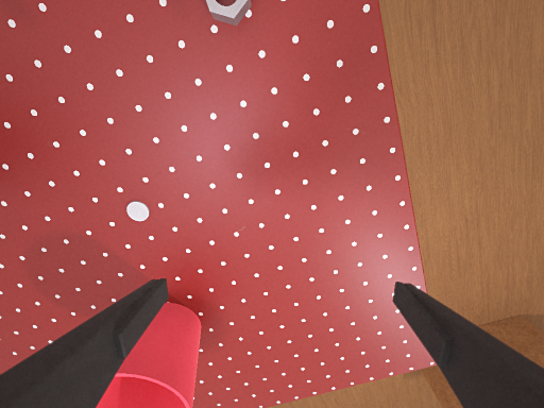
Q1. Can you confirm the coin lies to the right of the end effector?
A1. no

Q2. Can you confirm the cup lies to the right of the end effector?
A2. no

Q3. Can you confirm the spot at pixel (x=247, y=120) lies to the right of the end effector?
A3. no

